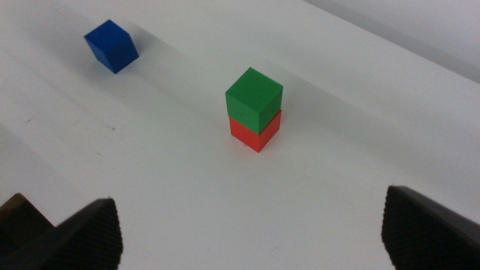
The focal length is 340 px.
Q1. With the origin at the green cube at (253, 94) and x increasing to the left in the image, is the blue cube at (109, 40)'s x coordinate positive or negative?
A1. Positive.

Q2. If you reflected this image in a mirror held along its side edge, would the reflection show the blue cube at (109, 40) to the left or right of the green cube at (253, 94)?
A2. Right.

